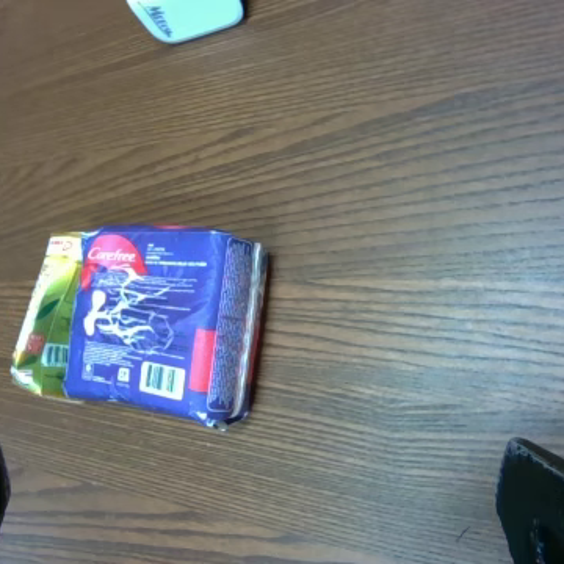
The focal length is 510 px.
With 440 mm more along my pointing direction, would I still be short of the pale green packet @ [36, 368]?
no
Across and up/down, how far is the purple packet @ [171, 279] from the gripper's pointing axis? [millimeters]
51 mm to the left and 65 mm down
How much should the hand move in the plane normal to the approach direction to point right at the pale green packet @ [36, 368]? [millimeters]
157 mm to the left and 142 mm down
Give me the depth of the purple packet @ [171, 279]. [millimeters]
328 mm
